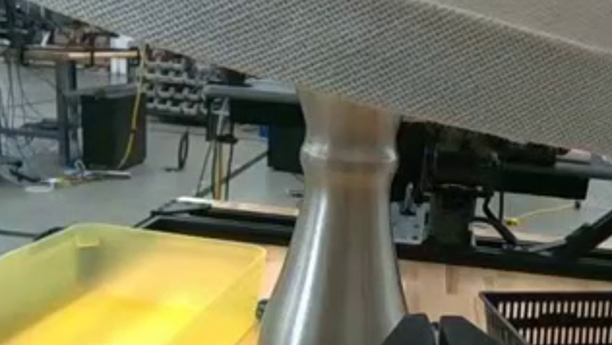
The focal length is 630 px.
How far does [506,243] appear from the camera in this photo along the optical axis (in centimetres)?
73.6

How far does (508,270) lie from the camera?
0.69m

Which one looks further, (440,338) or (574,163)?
(574,163)

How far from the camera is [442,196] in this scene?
73.0 cm

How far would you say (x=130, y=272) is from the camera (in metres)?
0.61

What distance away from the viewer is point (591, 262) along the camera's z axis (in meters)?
0.67

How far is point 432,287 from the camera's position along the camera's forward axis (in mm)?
628

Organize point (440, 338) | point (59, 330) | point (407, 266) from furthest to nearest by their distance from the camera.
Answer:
point (407, 266)
point (59, 330)
point (440, 338)

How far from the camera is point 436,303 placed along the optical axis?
1.933 feet

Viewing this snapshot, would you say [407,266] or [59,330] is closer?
[59,330]

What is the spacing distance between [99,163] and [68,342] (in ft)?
11.73

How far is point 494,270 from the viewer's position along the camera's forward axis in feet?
2.26

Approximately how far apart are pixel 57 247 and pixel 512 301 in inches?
16.01

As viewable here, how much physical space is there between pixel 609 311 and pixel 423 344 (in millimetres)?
500

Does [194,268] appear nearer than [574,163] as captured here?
Yes

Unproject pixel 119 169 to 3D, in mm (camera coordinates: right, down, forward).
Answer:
(-1123, -7, 3990)

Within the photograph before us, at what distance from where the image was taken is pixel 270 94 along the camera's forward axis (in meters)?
1.18

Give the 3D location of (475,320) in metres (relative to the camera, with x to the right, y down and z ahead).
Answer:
(0.156, 0.136, 0.555)

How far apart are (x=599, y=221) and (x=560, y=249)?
0.06 m

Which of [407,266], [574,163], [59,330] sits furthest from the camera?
[574,163]

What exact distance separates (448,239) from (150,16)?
67.7cm

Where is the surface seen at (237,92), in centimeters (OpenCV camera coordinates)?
(-12.1, -14.3, 118.1)

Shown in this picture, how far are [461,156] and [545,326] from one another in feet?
0.81
